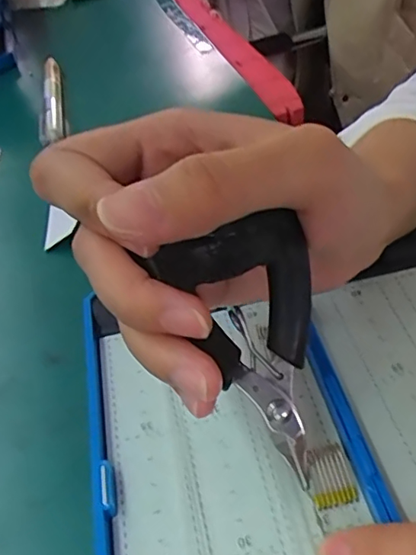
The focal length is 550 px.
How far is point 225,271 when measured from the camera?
0.165 meters

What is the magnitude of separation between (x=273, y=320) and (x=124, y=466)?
76 millimetres

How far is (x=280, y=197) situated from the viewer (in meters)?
0.145

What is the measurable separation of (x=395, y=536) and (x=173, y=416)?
93 millimetres

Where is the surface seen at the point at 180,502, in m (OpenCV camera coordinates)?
(-0.009, 0.075, 0.176)

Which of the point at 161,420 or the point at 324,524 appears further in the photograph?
the point at 161,420

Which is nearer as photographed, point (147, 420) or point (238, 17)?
point (147, 420)

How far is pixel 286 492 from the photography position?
0.174 metres

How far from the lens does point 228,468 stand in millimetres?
183

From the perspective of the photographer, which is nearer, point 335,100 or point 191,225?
point 191,225

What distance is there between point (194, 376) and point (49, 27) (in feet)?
1.936

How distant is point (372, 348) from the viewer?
0.213 meters

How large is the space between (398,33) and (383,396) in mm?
826

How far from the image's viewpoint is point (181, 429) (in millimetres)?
197

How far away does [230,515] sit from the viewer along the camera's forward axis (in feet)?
0.557

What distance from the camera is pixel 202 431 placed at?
0.641 ft

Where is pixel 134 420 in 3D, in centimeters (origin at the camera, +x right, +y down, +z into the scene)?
(-2.8, 5.4, 20.3)

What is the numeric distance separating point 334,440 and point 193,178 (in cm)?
10.4

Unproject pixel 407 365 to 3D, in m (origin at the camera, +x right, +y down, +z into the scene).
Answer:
(0.077, 0.034, 0.205)

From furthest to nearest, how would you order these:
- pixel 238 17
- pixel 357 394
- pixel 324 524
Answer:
pixel 238 17, pixel 357 394, pixel 324 524

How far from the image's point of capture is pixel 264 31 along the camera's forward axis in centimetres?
88.7

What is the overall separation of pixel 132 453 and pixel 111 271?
0.077 meters

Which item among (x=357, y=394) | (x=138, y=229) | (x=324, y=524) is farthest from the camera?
(x=357, y=394)
